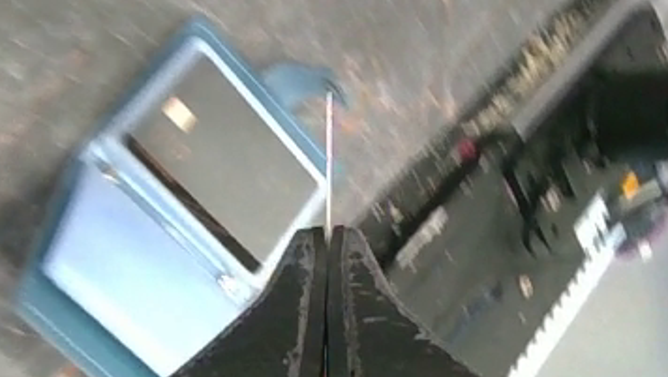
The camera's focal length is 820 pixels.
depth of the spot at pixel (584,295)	53.2 centimeters
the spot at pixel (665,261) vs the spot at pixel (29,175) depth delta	29.1 centimeters
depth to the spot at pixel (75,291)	27.0 centimeters
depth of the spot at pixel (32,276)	26.3 centimeters
